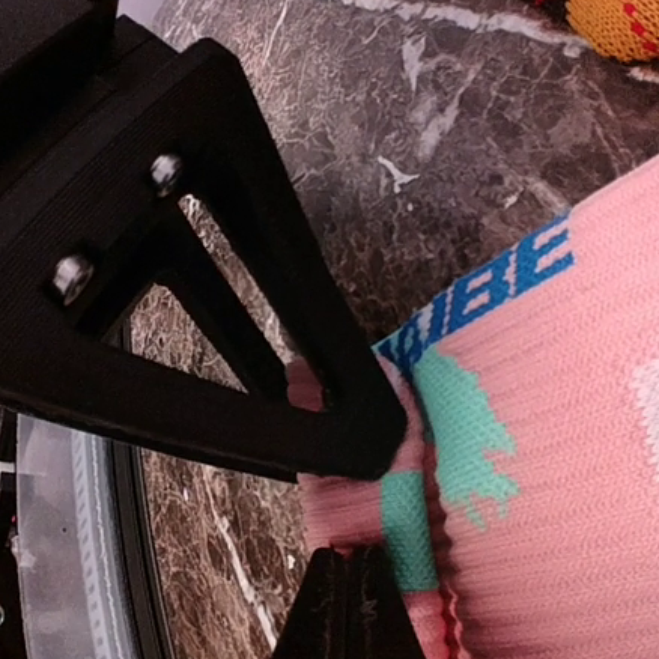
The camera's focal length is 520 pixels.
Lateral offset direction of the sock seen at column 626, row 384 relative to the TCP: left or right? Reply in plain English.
Aligning the TCP with the sock seen at column 626, row 384 requires a shift to the right.
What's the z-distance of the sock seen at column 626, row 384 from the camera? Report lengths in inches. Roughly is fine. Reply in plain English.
The estimated depth of the sock seen at column 626, row 384 from the camera is 2 inches.
